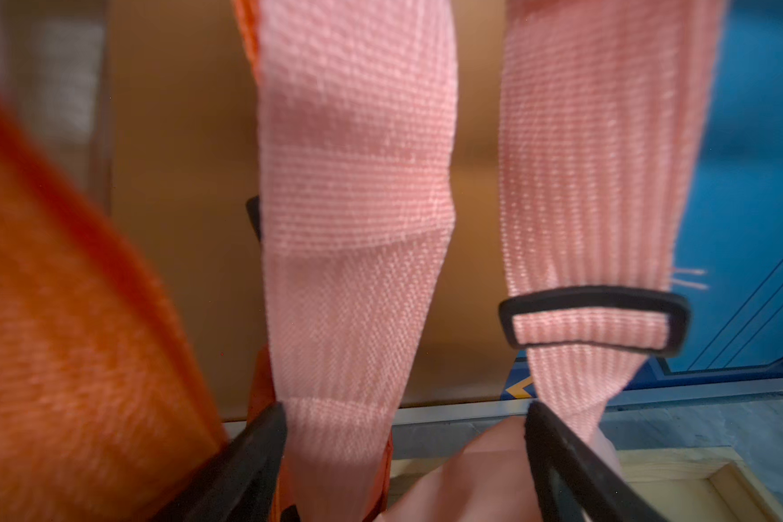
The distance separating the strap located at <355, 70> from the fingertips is 91 millimeters.
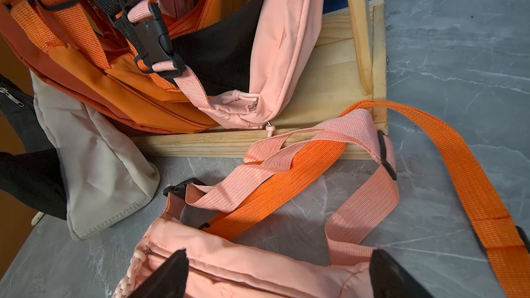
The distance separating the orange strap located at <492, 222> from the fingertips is 201 millimeters.
